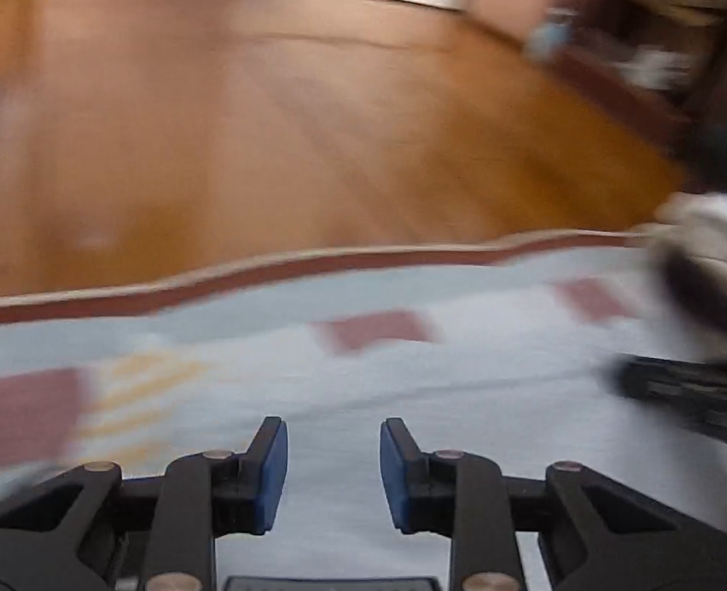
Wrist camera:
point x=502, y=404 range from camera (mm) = 318
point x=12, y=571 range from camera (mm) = 56
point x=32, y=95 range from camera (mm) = 505
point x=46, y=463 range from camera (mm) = 226
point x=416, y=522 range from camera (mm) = 92
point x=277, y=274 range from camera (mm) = 374
